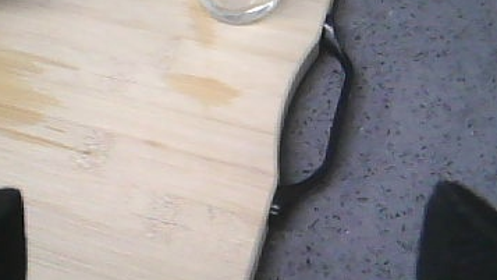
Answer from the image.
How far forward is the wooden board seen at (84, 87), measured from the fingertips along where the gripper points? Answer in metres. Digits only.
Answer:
0.201
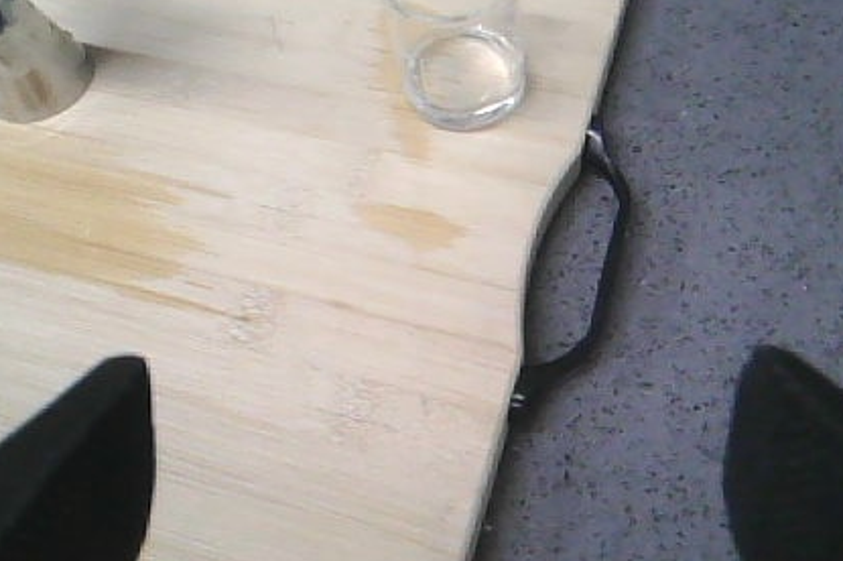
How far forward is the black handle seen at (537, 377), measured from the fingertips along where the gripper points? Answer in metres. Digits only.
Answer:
0.154
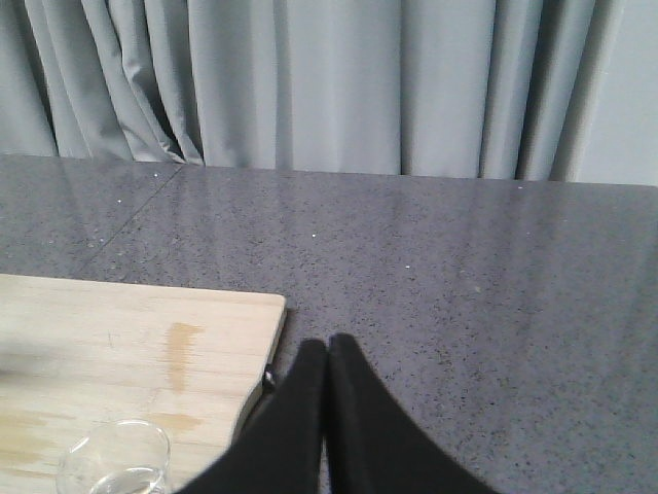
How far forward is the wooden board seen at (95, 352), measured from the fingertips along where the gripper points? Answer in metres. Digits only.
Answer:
0.227
